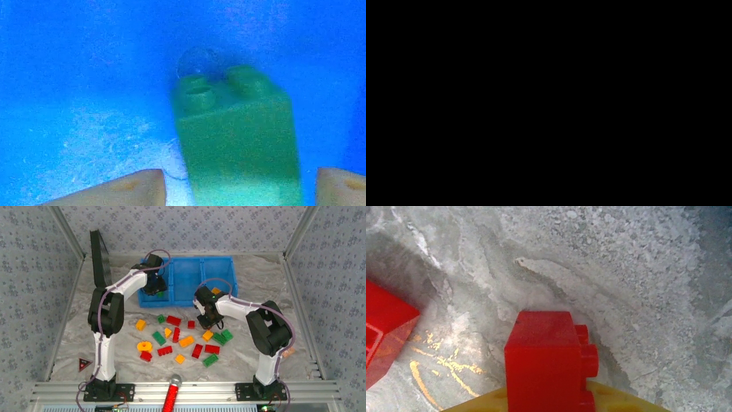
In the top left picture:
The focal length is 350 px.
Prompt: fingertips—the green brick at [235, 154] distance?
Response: 9mm.

